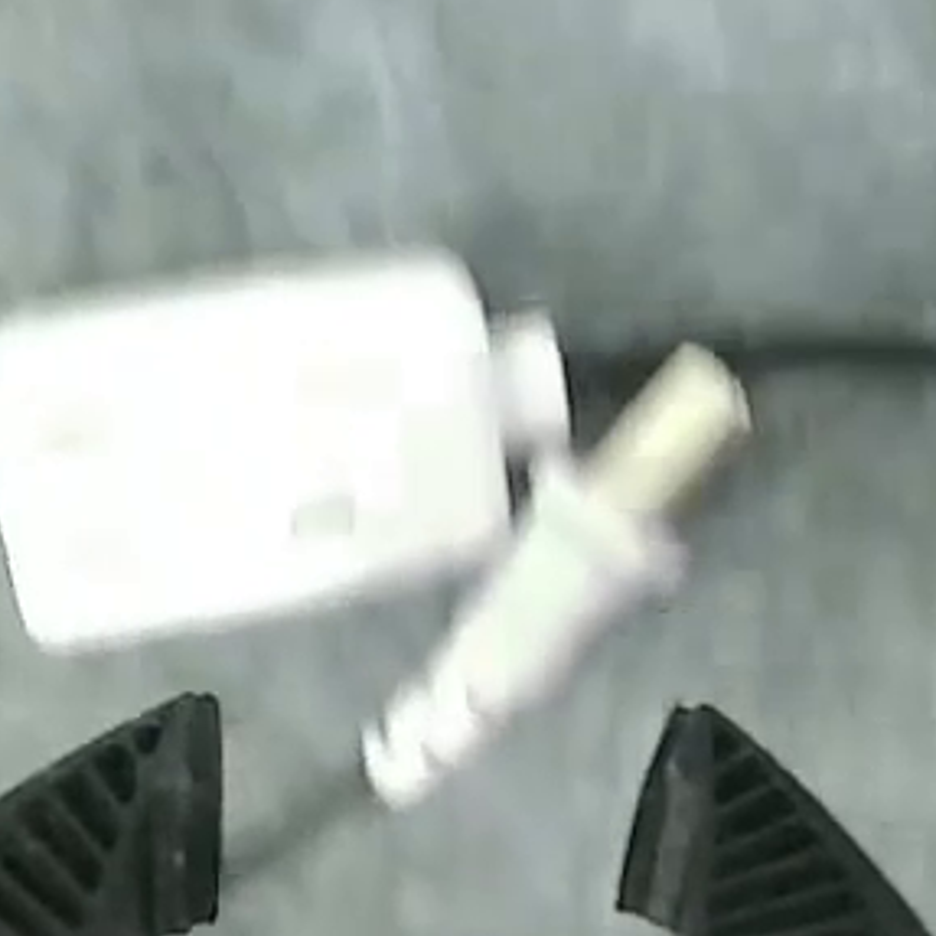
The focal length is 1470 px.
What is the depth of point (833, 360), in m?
0.154
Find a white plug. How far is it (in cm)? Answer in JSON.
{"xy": [598, 549], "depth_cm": 14.5}
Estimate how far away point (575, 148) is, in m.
0.149
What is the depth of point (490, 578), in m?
0.158
